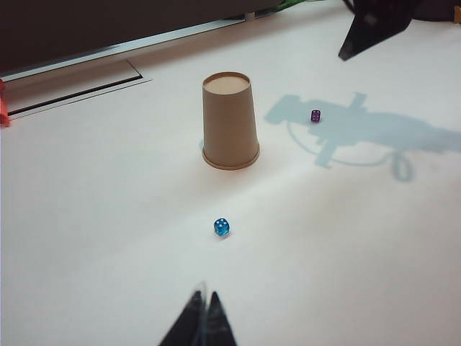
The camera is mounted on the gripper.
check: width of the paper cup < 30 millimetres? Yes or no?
no
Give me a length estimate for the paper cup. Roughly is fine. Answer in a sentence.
The estimated length of the paper cup is 112 millimetres.
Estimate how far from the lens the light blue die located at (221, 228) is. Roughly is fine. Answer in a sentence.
The range from the camera to the light blue die located at (221, 228) is 311 millimetres.
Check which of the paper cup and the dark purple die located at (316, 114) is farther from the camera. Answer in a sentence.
Of the pair the paper cup and the dark purple die located at (316, 114), the one farther out is the dark purple die.
